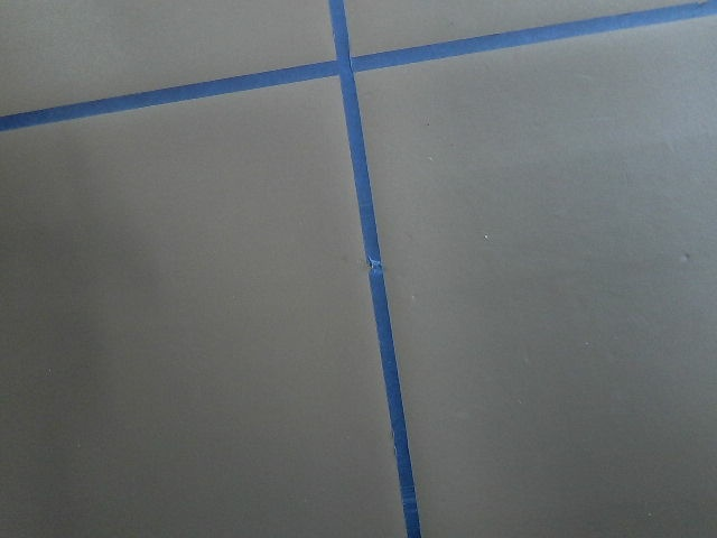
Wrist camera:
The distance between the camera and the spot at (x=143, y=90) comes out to 34.8 cm.
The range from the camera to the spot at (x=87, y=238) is 35.5 cm.
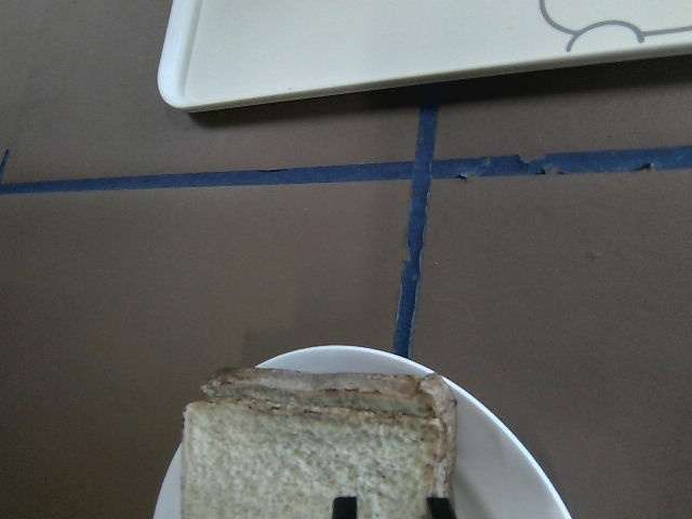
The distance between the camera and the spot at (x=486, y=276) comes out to 23.0 cm.
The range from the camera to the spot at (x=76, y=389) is 34.4 cm.
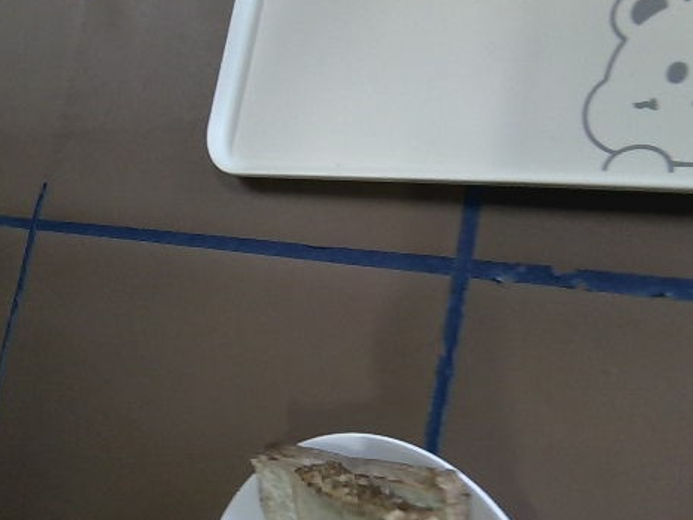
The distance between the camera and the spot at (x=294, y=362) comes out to 41.7 cm.
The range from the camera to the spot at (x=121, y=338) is 50.7 cm.
